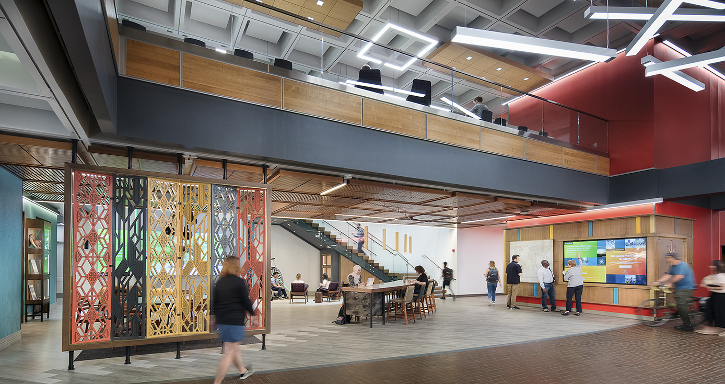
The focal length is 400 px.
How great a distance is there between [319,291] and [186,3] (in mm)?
10707

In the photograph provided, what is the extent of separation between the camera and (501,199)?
34.5 ft

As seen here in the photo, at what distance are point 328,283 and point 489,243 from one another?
791 centimetres

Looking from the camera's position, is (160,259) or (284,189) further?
(284,189)

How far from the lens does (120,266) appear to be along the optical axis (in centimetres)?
573

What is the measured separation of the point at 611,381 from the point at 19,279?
10427 mm

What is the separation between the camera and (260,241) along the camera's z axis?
22.4ft

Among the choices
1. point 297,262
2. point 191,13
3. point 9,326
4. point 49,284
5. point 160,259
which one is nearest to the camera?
point 160,259

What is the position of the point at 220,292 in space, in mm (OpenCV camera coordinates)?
(-1596, 1127, 4520)

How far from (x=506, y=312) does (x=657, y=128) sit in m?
6.43

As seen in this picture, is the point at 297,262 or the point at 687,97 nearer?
the point at 687,97

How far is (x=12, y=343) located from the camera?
7246 mm

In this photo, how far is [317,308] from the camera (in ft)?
41.8

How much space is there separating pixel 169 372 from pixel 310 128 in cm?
416

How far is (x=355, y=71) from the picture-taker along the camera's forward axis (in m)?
12.4

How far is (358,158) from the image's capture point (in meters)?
7.42

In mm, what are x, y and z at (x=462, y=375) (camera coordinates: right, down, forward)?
(1314, 2418, 5324)

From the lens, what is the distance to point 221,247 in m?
6.43

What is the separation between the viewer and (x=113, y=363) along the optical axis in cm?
577

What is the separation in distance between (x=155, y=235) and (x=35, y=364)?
2418 millimetres

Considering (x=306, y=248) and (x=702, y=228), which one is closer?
(x=702, y=228)

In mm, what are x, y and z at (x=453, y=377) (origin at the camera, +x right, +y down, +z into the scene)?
(1184, 2404, 5234)

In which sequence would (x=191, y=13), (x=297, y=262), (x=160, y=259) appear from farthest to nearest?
1. (x=297, y=262)
2. (x=191, y=13)
3. (x=160, y=259)
